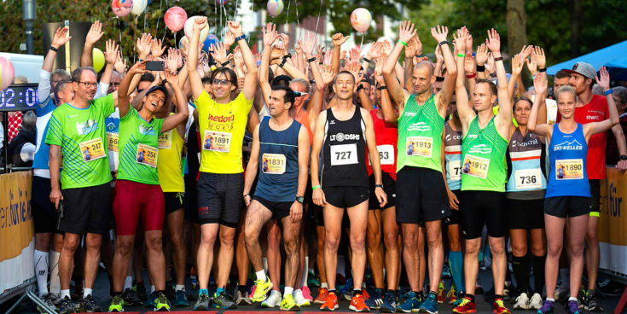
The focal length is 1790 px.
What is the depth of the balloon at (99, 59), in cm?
2481.2
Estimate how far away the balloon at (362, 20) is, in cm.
2403.1
